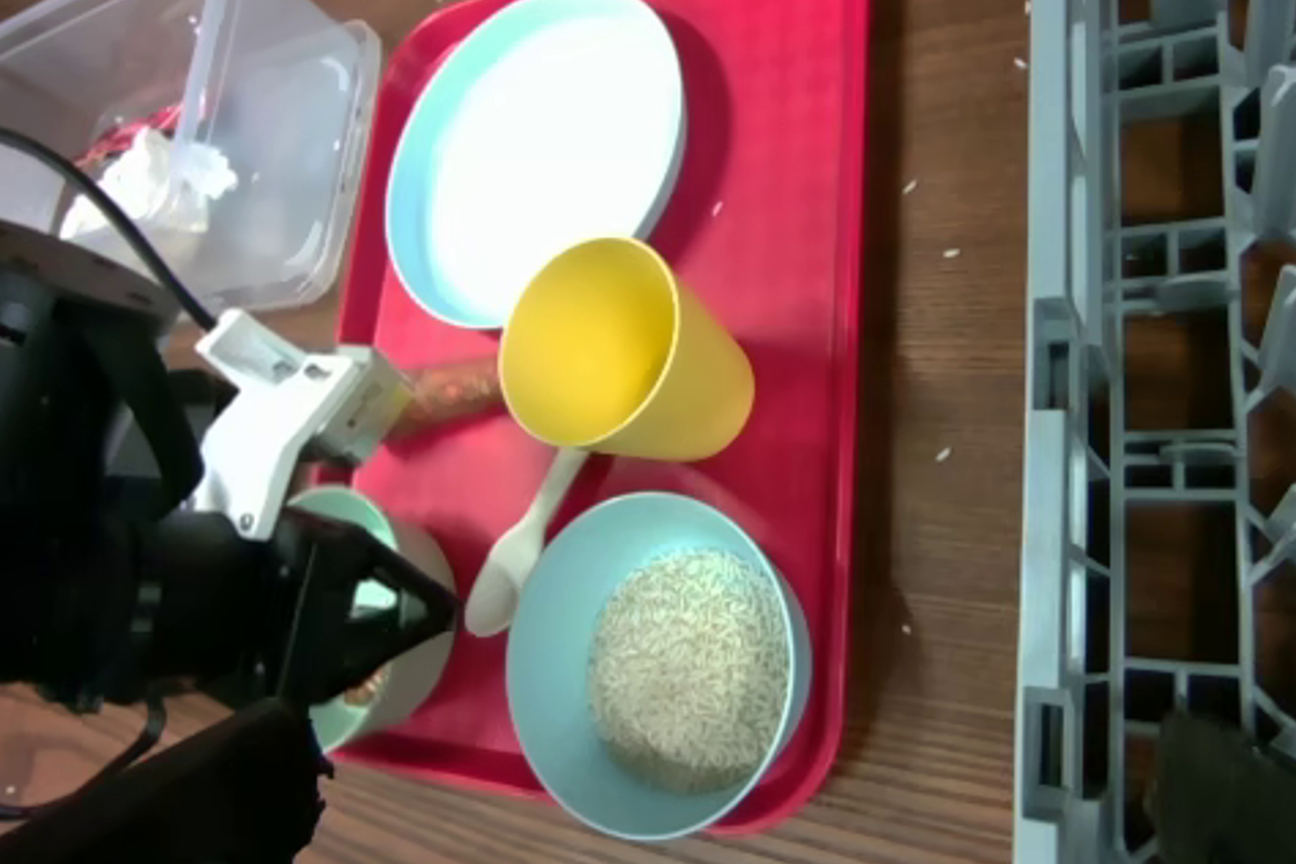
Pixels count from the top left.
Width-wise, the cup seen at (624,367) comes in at 0.09 meters.
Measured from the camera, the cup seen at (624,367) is 0.36 meters away.
